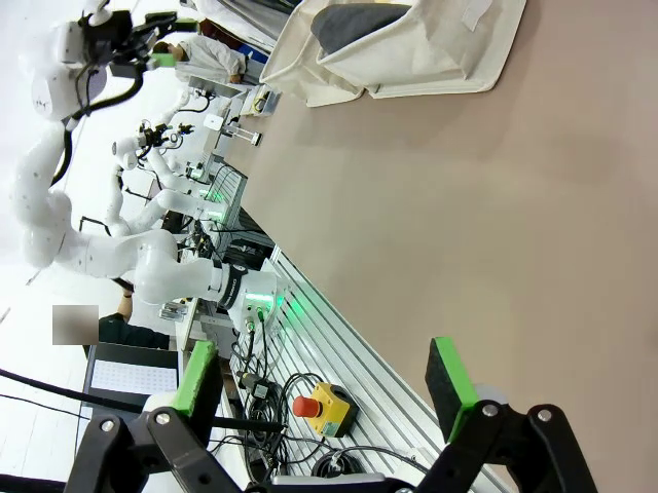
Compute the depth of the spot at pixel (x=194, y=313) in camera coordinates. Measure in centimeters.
~210 centimeters.
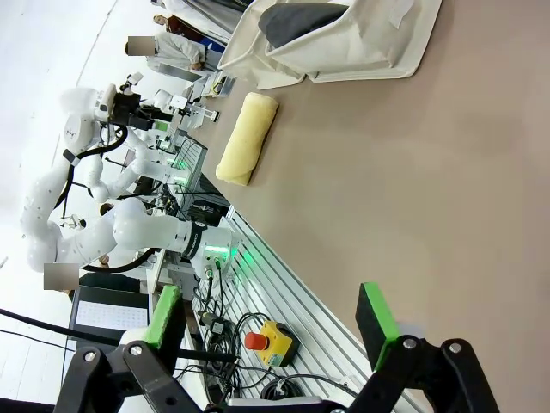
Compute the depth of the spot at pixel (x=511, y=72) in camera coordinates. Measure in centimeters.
~23 centimeters.
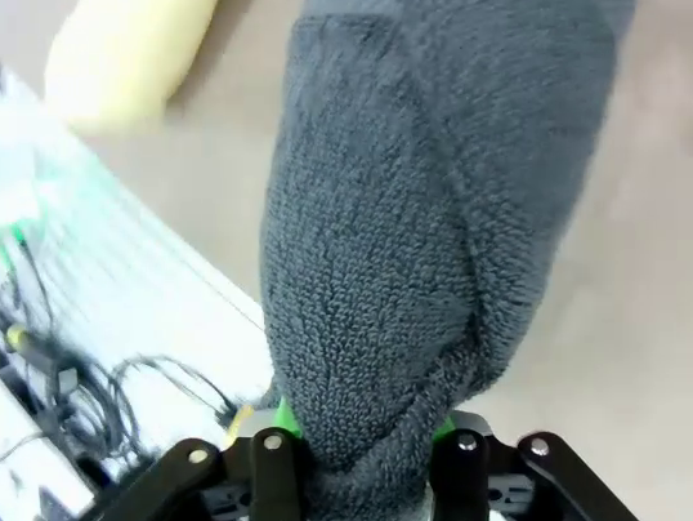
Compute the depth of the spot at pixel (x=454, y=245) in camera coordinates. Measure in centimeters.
~11 centimeters.
